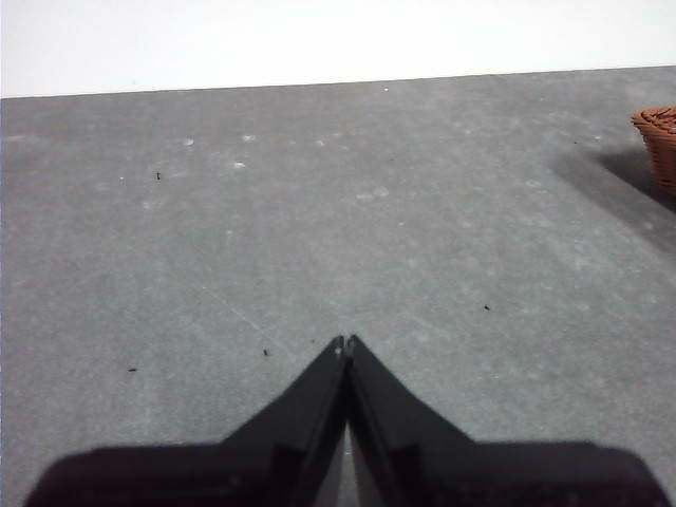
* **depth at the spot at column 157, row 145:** 52.4 cm.
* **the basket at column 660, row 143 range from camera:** 42.9 cm.
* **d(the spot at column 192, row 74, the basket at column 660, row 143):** 58.2 cm.
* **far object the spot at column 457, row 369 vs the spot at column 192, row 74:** The spot at column 192, row 74.
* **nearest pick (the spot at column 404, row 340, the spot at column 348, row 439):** The spot at column 348, row 439.
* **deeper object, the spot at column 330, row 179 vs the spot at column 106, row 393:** The spot at column 330, row 179.
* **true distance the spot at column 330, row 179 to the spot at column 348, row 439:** 28.9 cm.
